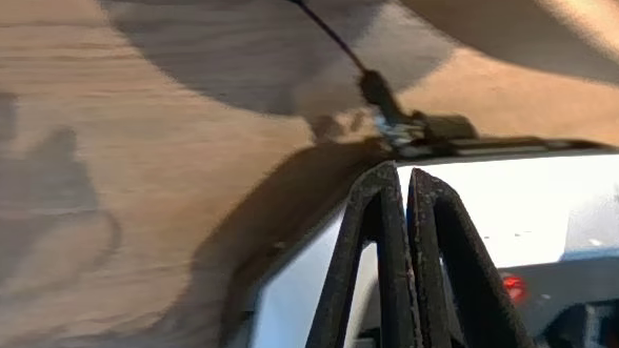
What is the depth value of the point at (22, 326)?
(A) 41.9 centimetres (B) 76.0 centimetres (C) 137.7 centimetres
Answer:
B
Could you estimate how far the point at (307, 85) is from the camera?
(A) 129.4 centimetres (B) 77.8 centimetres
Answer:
B
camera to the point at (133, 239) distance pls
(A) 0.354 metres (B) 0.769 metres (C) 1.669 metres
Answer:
B
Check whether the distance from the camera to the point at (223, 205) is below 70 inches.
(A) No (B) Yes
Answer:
B
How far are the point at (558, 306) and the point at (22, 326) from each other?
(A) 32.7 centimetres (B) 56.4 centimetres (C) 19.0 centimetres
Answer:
B
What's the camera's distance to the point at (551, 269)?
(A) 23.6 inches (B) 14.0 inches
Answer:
A
